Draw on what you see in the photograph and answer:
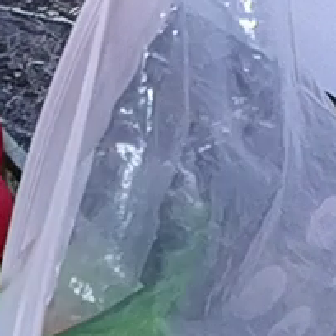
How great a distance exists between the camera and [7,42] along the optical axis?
0.531 meters

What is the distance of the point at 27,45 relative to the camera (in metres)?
0.532

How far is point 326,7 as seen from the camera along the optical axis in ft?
1.786

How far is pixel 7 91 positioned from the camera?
0.486m
